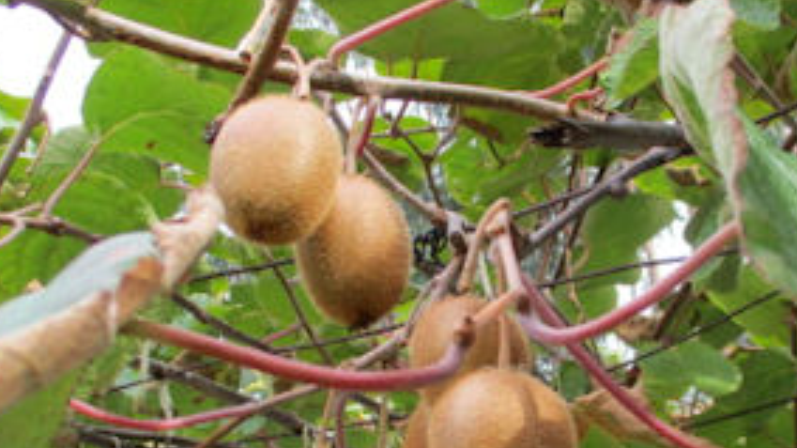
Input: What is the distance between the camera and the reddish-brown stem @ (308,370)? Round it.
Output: 50 cm
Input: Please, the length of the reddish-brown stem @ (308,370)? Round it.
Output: 10 cm
